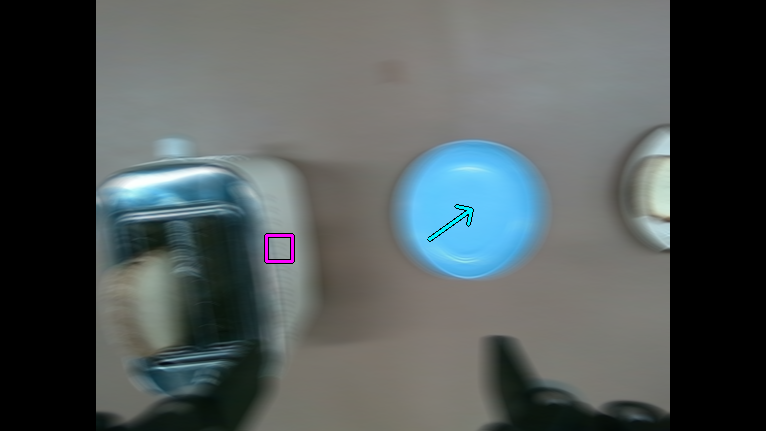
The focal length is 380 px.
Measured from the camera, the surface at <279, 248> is 42.5cm away.
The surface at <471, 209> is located 40.2cm from the end effector's fingertips.
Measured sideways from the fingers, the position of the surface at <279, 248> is 13.2cm to the left.
